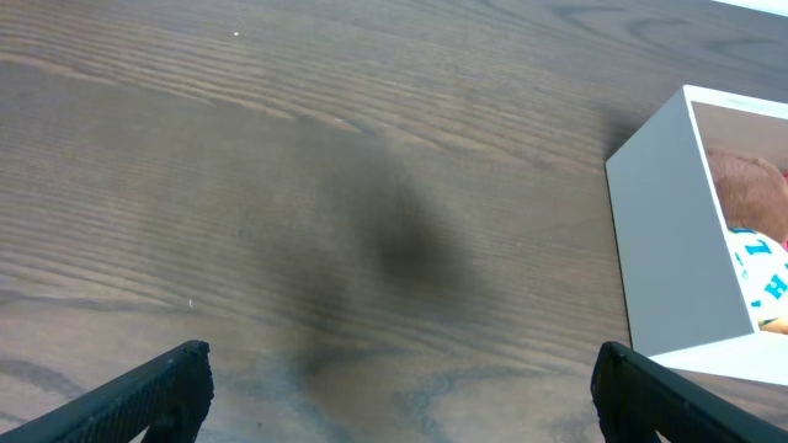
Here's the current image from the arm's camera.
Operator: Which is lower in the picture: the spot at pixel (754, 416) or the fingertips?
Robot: the spot at pixel (754, 416)
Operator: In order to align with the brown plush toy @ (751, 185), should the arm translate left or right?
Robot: right
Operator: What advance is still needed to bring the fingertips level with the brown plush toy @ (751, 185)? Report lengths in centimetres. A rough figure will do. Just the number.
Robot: 19
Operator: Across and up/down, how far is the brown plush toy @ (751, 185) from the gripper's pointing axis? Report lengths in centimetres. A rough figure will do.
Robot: 25 to the right; 3 down
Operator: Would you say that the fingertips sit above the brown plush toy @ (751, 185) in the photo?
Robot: no
